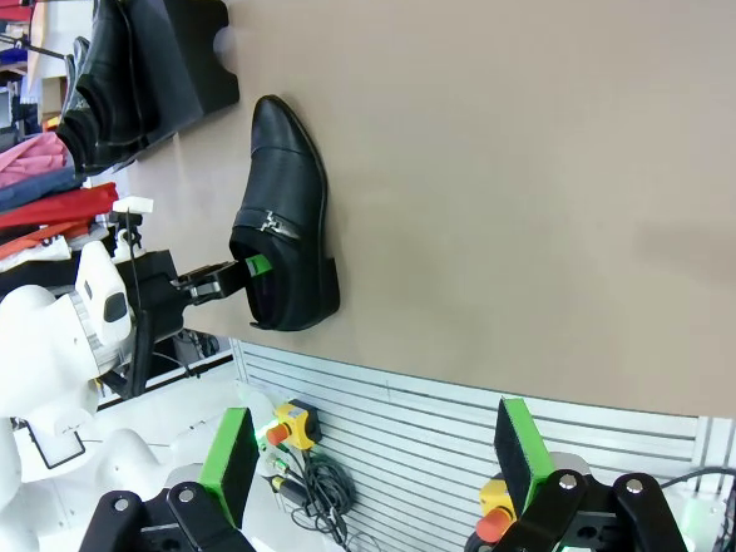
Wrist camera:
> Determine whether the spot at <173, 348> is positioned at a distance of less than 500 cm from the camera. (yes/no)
Yes.
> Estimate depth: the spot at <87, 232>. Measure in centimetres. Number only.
179.2
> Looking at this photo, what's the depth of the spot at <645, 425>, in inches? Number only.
17.4
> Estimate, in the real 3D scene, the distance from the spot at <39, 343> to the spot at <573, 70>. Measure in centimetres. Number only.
50.4
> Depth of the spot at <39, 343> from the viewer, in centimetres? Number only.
33.8
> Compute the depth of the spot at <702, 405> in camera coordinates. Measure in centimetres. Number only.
28.0
